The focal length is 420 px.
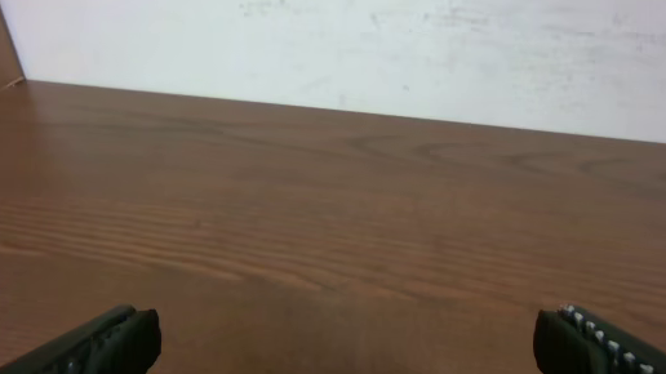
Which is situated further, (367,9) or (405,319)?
(367,9)

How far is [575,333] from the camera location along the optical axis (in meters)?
0.079

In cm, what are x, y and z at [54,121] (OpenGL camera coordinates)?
(-35.4, 8.3, -54.4)

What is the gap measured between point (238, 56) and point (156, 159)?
0.204m

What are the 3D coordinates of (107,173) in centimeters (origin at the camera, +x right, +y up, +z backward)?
(-23.6, 1.4, -44.8)

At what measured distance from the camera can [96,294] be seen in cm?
31.3

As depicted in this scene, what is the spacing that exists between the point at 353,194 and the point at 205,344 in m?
0.212

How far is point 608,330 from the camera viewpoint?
0.248 feet

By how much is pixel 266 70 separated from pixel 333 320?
41.0cm

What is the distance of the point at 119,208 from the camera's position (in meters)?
0.400

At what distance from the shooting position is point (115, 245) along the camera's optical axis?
358 mm

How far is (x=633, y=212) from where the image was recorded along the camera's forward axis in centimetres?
43.0

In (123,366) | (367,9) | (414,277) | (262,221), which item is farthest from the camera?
(367,9)

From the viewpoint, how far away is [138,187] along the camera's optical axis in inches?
16.94

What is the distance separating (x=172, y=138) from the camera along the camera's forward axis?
20.53 inches

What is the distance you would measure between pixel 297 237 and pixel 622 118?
0.496m

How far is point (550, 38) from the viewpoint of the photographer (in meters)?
0.524

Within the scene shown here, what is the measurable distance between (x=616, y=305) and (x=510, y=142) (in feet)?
0.914

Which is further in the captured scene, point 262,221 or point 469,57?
point 469,57

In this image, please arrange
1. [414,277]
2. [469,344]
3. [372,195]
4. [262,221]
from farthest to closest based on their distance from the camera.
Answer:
[372,195] → [262,221] → [414,277] → [469,344]

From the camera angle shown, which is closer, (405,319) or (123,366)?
(123,366)

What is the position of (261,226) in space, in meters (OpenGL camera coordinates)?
(-0.065, -0.036, -0.386)

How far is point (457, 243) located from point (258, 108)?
0.359 metres
